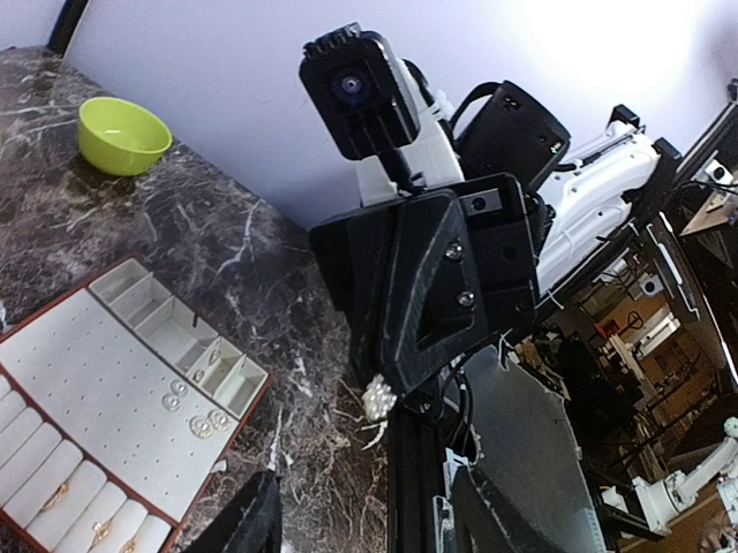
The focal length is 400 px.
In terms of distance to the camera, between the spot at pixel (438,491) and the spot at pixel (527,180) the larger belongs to the spot at pixel (438,491).
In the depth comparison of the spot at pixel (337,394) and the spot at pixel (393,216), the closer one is the spot at pixel (393,216).
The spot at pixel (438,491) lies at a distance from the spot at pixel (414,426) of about 79mm.
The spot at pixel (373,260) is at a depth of 142mm.
